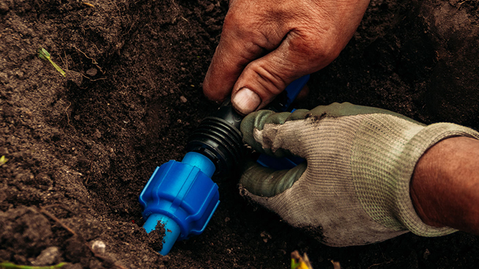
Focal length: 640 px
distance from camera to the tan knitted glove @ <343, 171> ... 46.2 cm
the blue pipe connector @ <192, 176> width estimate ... 5.0 cm
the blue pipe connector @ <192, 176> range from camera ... 47.7 cm
